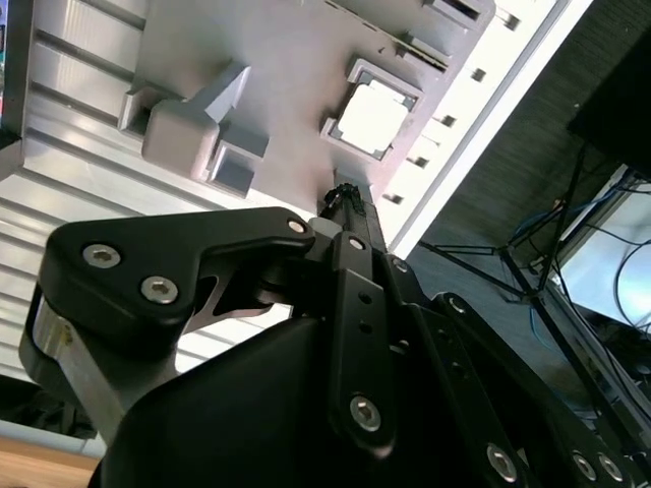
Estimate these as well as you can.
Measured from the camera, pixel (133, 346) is 0.07 meters away.
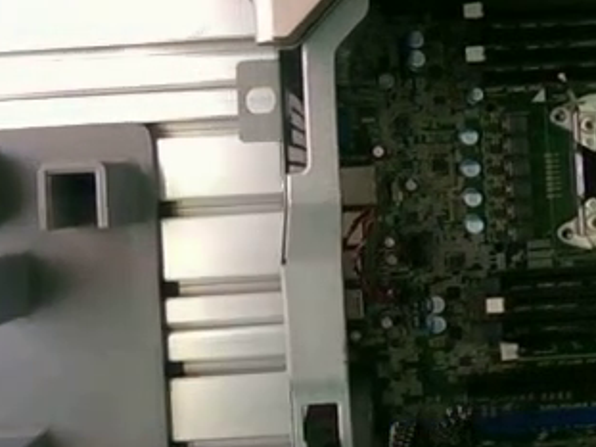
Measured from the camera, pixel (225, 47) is 0.38 meters away.
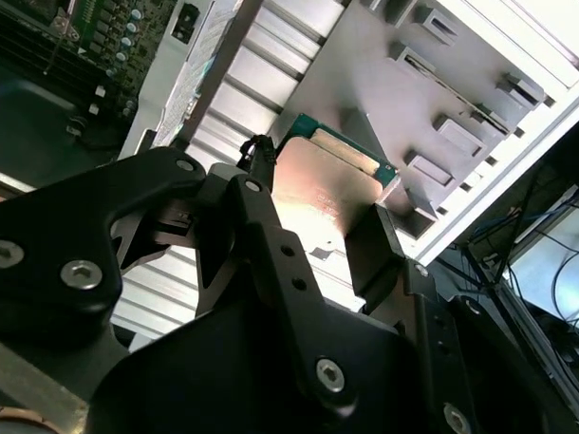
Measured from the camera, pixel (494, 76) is 0.37 meters away.
